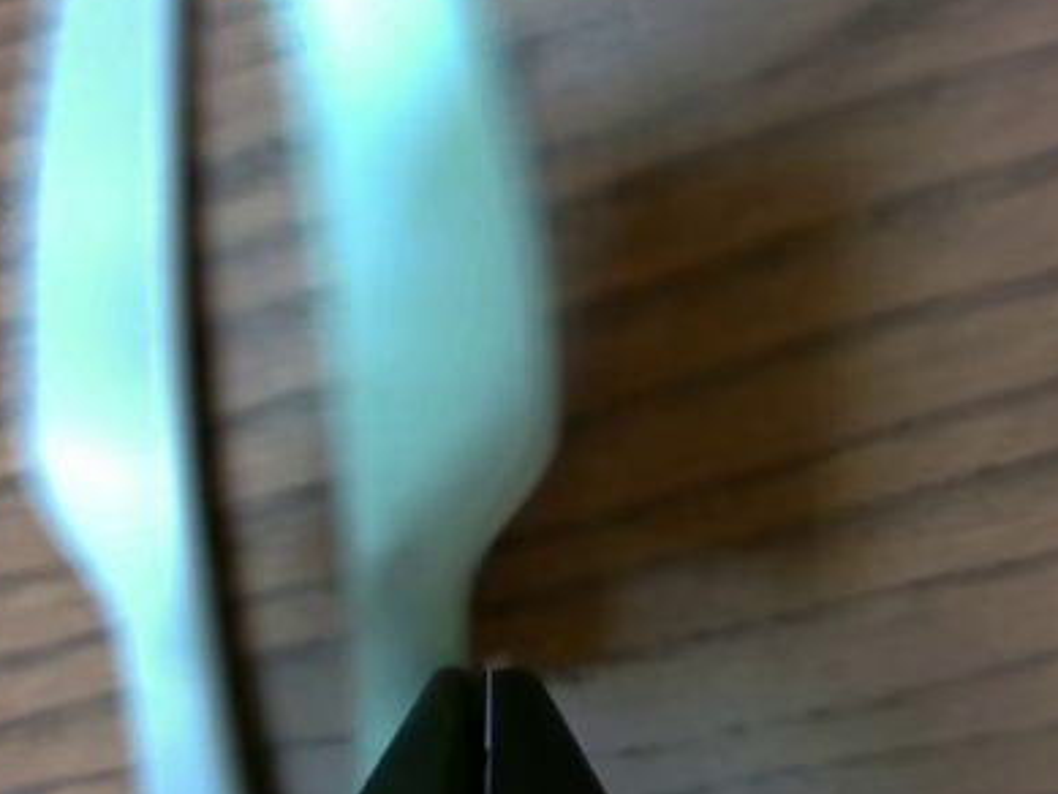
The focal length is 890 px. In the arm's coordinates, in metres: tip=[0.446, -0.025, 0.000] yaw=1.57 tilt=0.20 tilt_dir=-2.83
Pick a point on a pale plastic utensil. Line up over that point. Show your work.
Pale plastic utensil: at (412, 161)
Where the gripper would land: (477, 658)
Gap right in the image ≈ -0.007 m
Gap up in the image ≈ 0.057 m
Image right, in the arm's axes = (cos(yaw), sin(yaw)) = (cos(1.57), sin(1.57)) = (0.001, 1.000)
Image up, in the arm's axes = (-sin(yaw), cos(yaw)) = (-1.000, 0.001)
Move = gap right × image right + gap up × image up = -0.007 × (0.001, 1.000) + 0.057 × (-1.000, 0.001) = (-0.057, -0.007) m
Goal = tip + move = (0.446, -0.025) + (-0.057, -0.007) = (0.389, -0.032) m
Distance to move = √((-0.057)² + (-0.007)²) = 0.057 m
Lined up to begin with (within 0.02 m)? 0.057 ≥ 0.02, so no
